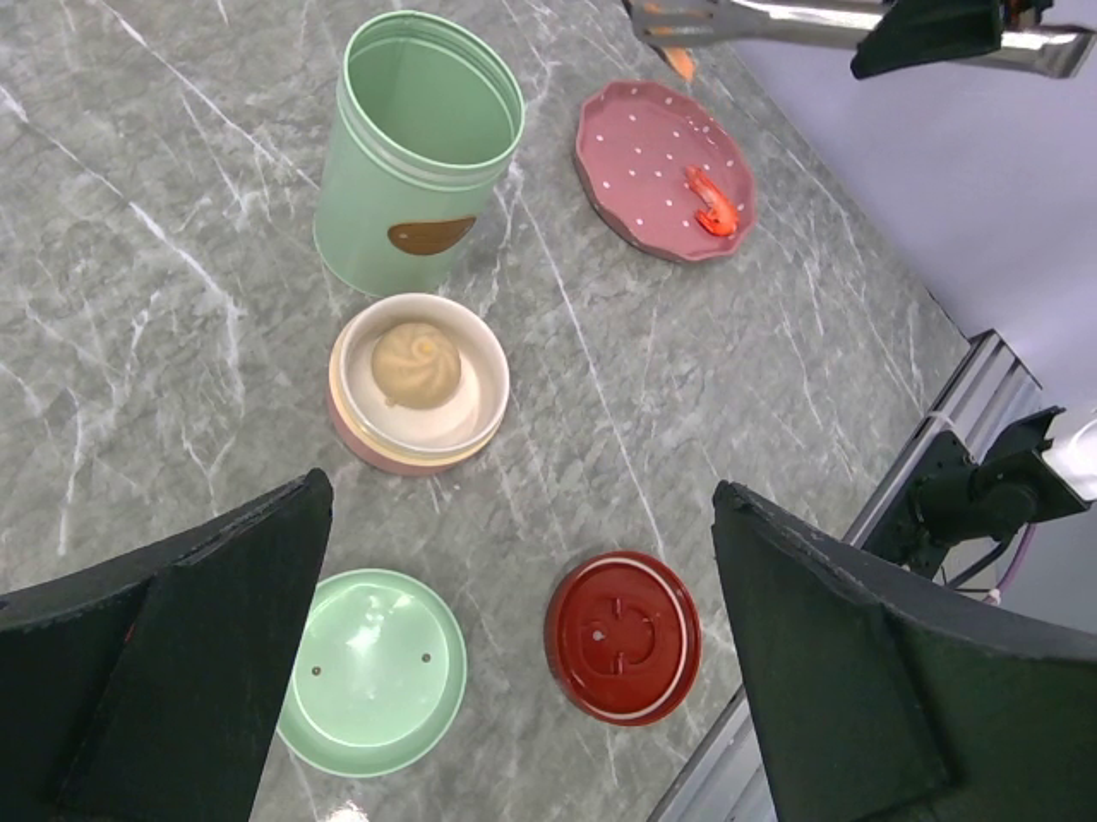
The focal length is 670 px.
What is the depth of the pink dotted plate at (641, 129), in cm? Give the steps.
True size ≈ 19.3 cm
Edge pixels: (593, 97), (733, 250)
Size in pixels = √((733 − 593)² + (250 − 97)²) = 207 px
Distance from the camera = focal length × true size / size in pixels = 670 × 19.3 / 207 = 62.5 cm
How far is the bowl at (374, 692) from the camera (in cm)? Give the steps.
True size ≈ 11.2 cm
Edge pixels: (350, 777), (407, 578)
Size in pixels = √((407 − 350)² + (777 − 578)²) = 207 px
Distance from the camera = focal length × true size / size in pixels = 670 × 11.2 / 207 = 36.3 cm
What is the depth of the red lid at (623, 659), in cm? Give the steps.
True size ≈ 11.6 cm
Edge pixels: (623, 552), (623, 725)
Size in pixels = 725 − 552 = 173 px
Distance from the camera = focal length × true size / size in pixels = 670 × 11.6 / 173 = 44.9 cm
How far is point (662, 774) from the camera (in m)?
0.46
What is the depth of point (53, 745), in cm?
6.7
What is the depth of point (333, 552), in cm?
42.1
